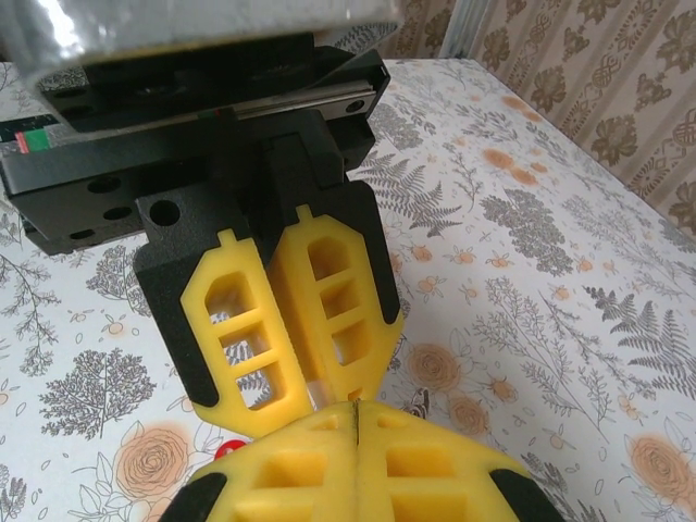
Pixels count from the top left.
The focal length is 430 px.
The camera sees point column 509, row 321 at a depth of 0.363 m.
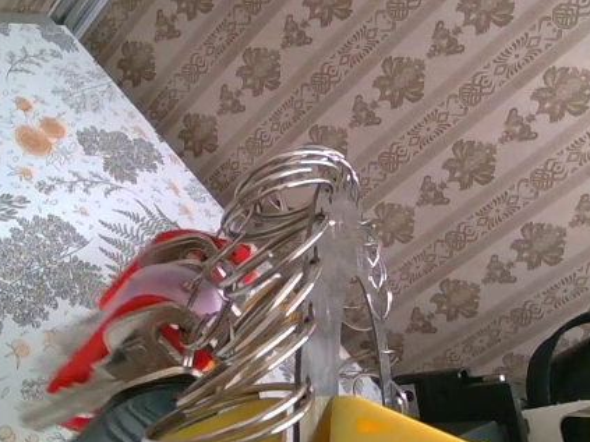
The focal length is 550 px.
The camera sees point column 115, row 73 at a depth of 0.831 m.
